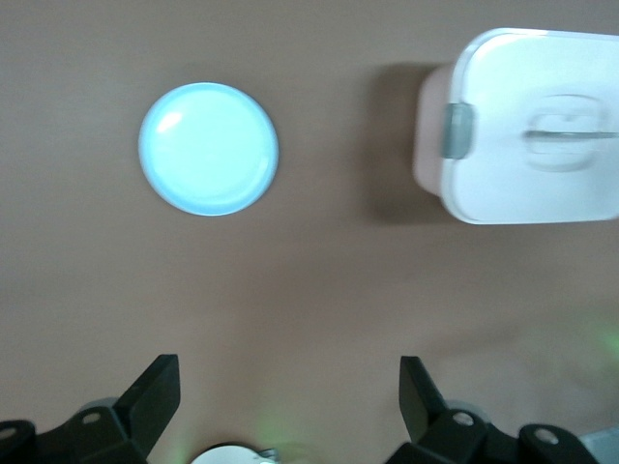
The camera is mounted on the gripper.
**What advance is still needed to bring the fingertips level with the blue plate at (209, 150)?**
39.1 cm ahead.

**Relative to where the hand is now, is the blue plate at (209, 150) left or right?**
Left, that's it.

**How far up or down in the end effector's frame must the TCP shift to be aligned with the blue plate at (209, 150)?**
Move 15.3 cm up.

